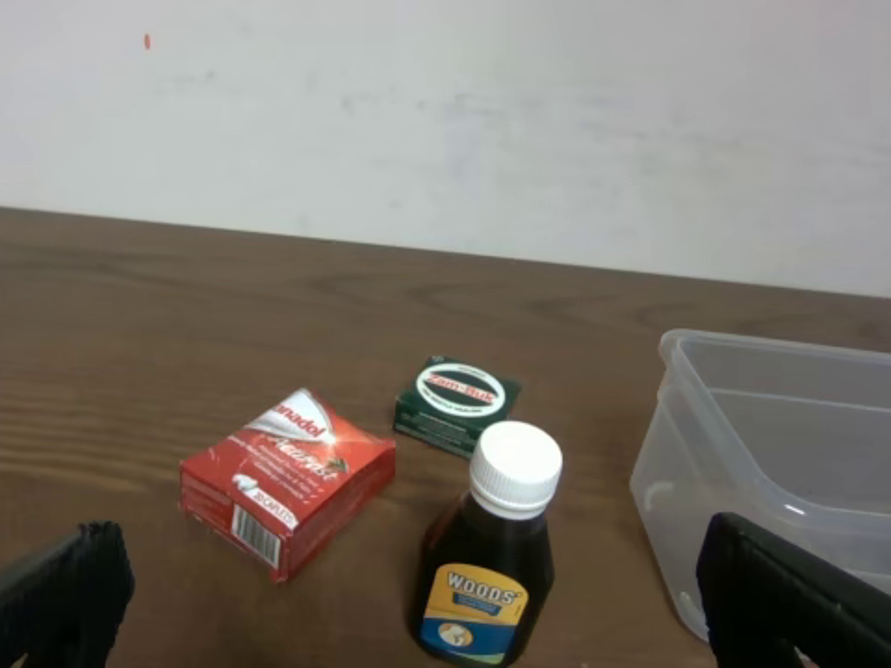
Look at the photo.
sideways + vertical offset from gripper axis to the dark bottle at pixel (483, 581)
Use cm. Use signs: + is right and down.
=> (3.1, 10.7)
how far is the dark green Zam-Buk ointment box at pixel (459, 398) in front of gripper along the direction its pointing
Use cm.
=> 24.6
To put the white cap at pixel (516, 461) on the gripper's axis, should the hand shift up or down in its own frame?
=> down
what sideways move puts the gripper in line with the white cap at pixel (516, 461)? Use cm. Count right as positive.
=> 4.0
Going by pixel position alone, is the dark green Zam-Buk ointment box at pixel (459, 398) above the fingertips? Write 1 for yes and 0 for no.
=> 1
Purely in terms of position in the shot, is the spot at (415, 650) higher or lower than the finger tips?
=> lower
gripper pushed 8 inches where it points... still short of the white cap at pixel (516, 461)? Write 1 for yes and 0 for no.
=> 0
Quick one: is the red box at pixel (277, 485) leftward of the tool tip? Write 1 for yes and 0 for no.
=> 1
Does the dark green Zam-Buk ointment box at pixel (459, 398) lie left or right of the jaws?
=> right
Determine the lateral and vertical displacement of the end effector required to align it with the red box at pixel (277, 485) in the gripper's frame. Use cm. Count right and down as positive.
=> (-5.7, 11.4)
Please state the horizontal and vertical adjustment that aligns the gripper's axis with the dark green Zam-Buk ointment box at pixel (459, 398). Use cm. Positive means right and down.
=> (3.6, 12.6)
